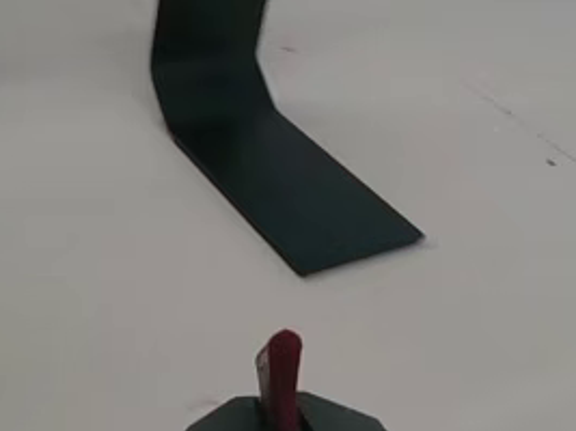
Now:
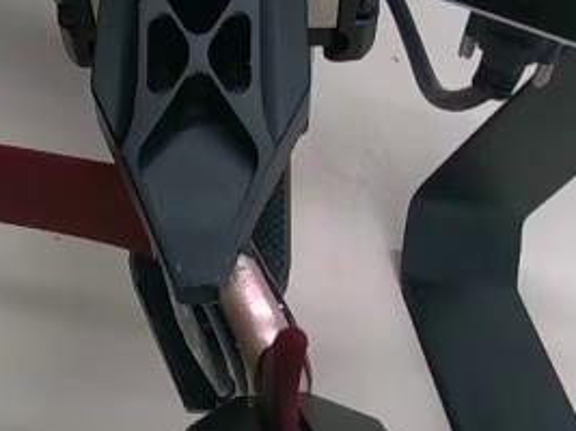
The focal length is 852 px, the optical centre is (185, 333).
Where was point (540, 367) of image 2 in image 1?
[312, 152]
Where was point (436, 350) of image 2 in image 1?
[213, 165]
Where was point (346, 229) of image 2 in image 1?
[116, 115]
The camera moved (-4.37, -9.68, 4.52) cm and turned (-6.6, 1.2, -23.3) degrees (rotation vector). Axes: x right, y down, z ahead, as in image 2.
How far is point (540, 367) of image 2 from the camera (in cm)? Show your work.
Same point in image 1: (312, 152)
Lens distortion: small
With the camera's turn undone = (312, 152) rotated by (6.6, -1.2, 23.3) degrees = (380, 114)
Disparity in y = 114 − 367 = -253 px
Pixels from centre = 114 − 333 = -219 px
Depth = (focal length × move down − pixels from centre × move ahead) ÷ disparity = (852 × (-9.68) − (-219) × 4.52) ÷ (-253) = (-8247.36 − (-989.88)) ÷ (-253) = -7257.48 ÷ (-253) = 28.7 cm
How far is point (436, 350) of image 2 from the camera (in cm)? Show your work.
Same point in image 1: (213, 165)
Lens distortion: small
With the camera's turn undone = (213, 165) rotated by (6.6, -1.2, 23.3) degrees = (282, 85)
Disparity in y = 85 − 350 = -265 px
Pixels from centre = 85 − 333 = -248 px
Depth = (focal length × move down − pixels from centre × move ahead) ÷ disparity = (852 × (-9.68) − (-248) × 4.52) ÷ (-265) = (-8247.36 − (-1120.96)) ÷ (-265) = -7126.4 ÷ (-265) = 26.9 cm
